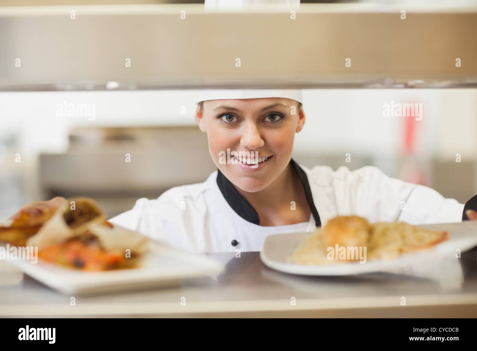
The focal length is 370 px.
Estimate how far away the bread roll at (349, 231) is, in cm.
50.3
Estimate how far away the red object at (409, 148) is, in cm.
165.2
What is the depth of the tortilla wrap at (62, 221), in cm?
50.2
